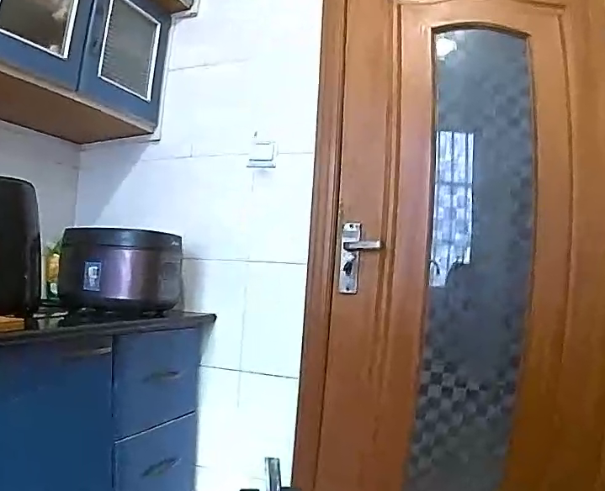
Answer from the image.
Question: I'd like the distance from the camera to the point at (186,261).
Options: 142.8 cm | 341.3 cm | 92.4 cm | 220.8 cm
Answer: 142.8 cm

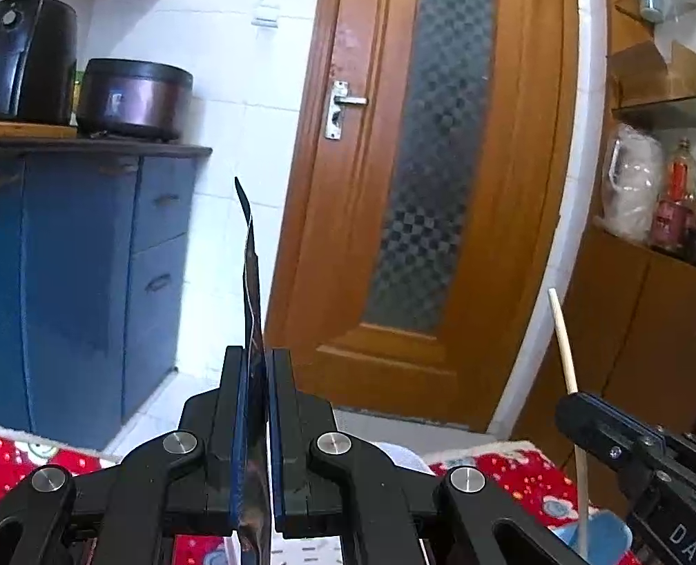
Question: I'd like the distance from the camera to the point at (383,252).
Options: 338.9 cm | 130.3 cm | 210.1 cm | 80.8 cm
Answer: 130.3 cm

